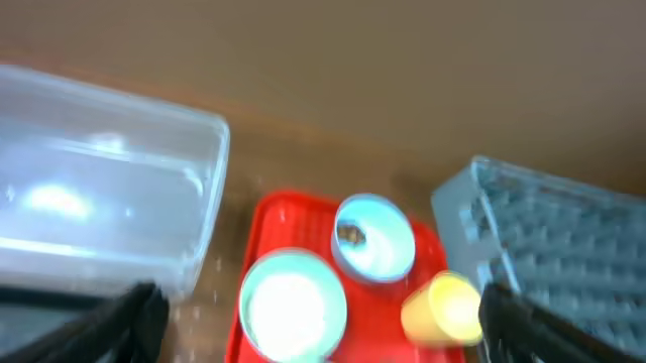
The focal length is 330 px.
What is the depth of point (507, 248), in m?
0.54
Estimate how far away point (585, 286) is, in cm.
55.2
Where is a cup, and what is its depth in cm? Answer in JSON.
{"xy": [444, 307], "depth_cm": 37.7}
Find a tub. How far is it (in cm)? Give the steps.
Position in the image: (101, 222)
Endpoints: (93, 295), (116, 92)
Span in the image = √((116 - 93)² + (295 - 92)²) = 204 px
Physical span ≈ 21.9 cm
Distance = focal length · physical span / span in the image = 330 · 21.9 / 204 = 35.4 cm
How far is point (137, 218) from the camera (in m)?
0.39
